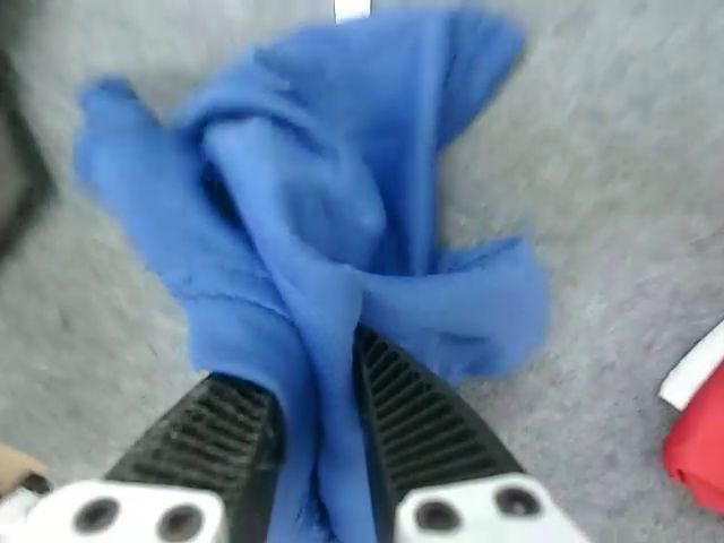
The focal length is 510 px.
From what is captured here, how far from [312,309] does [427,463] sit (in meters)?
0.047

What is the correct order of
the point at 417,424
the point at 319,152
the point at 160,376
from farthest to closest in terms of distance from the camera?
the point at 160,376 → the point at 319,152 → the point at 417,424

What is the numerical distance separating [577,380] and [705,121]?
0.118 m

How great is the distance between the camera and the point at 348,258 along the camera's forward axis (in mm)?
173

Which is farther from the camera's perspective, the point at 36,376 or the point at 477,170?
the point at 36,376

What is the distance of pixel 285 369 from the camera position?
0.371ft

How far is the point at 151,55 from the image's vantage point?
20.4 cm

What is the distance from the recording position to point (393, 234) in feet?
0.645

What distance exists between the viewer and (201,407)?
0.097 metres

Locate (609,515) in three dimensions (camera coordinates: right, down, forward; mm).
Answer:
(126, 124, 256)

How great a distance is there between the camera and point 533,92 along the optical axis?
0.199 metres

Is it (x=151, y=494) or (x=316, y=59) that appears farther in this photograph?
(x=316, y=59)

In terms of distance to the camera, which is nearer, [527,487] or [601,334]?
[527,487]

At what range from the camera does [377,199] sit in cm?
17.5

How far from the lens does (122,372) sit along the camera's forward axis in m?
0.248

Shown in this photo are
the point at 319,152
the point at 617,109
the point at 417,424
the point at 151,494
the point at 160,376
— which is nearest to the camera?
the point at 151,494

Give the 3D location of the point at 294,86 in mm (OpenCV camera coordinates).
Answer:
(-21, -60, 174)

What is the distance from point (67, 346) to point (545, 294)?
0.222 m

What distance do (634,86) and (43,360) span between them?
0.938 ft

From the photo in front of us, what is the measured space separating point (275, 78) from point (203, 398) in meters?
0.111

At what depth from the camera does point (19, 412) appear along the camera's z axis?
0.259 m

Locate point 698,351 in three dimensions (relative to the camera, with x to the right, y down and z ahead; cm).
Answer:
(14.7, 3.7, 22.1)
